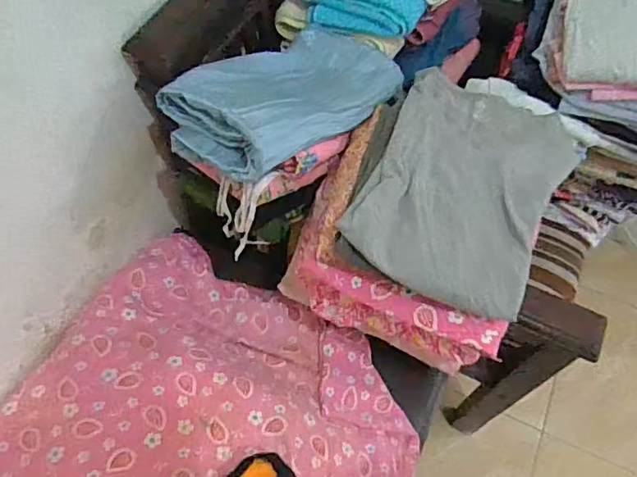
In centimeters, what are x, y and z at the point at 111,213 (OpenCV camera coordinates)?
(-28.4, -3.4, 74.6)

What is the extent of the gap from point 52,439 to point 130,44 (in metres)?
0.471

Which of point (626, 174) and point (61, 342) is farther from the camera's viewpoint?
point (626, 174)

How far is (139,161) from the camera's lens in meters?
0.771

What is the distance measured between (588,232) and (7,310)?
0.939 metres

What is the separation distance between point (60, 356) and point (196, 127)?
0.351 meters

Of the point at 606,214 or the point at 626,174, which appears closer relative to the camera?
the point at 626,174

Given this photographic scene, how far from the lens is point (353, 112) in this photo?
68.0cm

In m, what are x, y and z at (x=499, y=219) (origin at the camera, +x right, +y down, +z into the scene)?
(0.199, -0.021, 0.598)

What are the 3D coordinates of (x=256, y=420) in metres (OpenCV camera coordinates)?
(-0.076, 0.224, 0.668)

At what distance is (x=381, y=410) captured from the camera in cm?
75.5

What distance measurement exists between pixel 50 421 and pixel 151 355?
13.5cm

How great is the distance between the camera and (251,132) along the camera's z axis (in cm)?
55.6

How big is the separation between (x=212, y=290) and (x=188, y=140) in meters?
0.297

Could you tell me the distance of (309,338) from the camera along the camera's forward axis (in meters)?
0.817

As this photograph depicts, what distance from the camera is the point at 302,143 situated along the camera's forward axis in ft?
1.960

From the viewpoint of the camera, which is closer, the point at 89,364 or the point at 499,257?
the point at 499,257

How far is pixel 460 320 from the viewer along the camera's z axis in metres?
0.581

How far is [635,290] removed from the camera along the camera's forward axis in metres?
1.418

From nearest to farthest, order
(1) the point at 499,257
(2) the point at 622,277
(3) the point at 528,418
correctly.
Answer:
1. (1) the point at 499,257
2. (3) the point at 528,418
3. (2) the point at 622,277

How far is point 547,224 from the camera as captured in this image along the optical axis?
3.299 feet

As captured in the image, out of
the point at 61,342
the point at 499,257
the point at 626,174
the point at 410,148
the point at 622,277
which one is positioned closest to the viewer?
the point at 499,257

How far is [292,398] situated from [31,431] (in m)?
0.313
